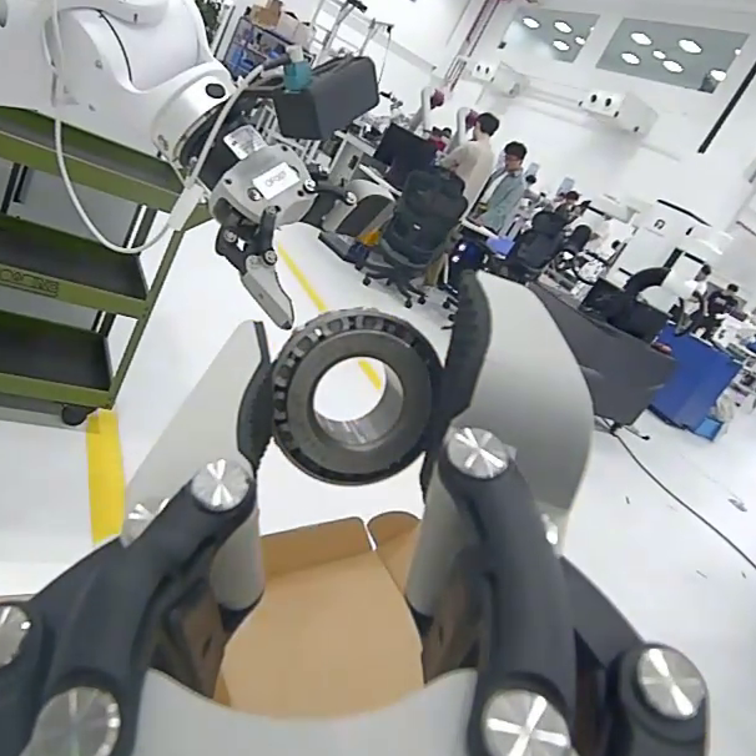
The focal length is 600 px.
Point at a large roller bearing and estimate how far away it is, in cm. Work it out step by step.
Pixel: (356, 452)
Endpoints: (332, 481), (371, 310)
Size in the image = sqrt((371 - 332)^2 + (481 - 310)^2) = 175 px
Physical size ≈ 3.8 cm
Depth = focal length * physical size / size in the image = 600 * 3.8 / 175 = 13.0 cm
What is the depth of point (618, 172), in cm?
590.7
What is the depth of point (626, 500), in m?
2.735
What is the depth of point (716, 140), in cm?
532.2
